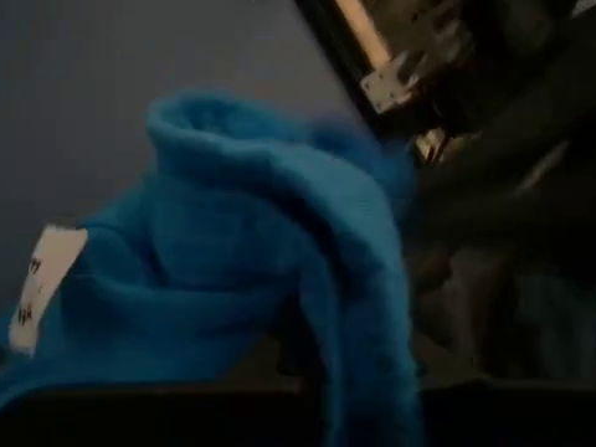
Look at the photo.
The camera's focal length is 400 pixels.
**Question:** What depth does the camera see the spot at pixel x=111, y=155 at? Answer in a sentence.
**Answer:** Along the camera's viewing axis, the spot at pixel x=111, y=155 is 306 millimetres out.

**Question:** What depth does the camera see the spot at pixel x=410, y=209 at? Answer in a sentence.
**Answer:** Along the camera's viewing axis, the spot at pixel x=410, y=209 is 134 millimetres out.

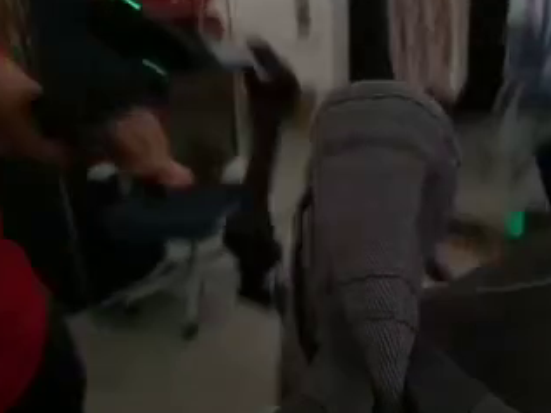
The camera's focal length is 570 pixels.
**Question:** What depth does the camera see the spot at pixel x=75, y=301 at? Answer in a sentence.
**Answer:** Along the camera's viewing axis, the spot at pixel x=75, y=301 is 2611 millimetres out.

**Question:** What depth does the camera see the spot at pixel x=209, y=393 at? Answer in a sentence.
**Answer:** Along the camera's viewing axis, the spot at pixel x=209, y=393 is 2043 millimetres out.

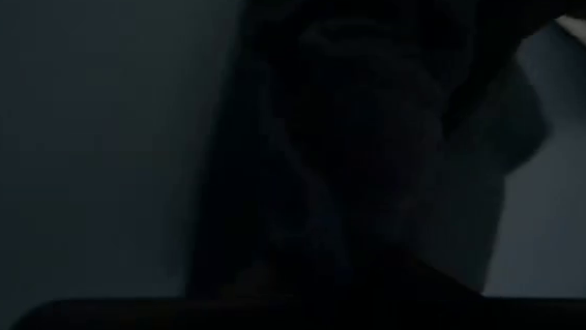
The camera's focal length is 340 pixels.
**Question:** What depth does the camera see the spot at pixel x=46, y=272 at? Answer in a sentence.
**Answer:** Along the camera's viewing axis, the spot at pixel x=46, y=272 is 127 millimetres out.

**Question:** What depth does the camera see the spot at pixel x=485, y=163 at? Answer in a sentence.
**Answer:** Along the camera's viewing axis, the spot at pixel x=485, y=163 is 215 millimetres out.

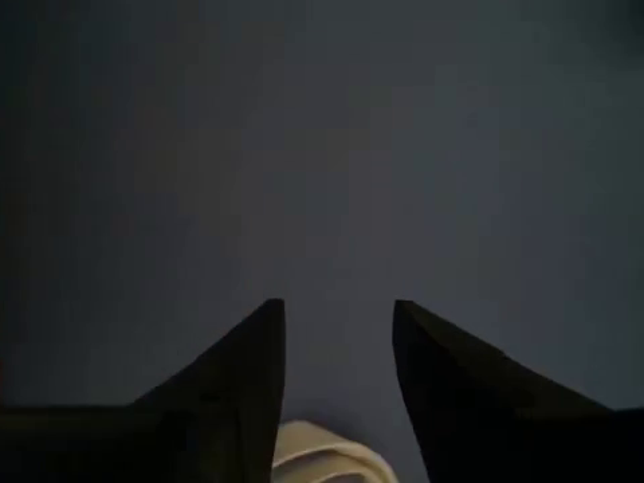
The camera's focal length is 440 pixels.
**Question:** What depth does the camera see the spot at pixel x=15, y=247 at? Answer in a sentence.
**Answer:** Along the camera's viewing axis, the spot at pixel x=15, y=247 is 231 millimetres out.

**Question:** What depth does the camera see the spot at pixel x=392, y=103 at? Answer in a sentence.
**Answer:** Along the camera's viewing axis, the spot at pixel x=392, y=103 is 313 millimetres out.

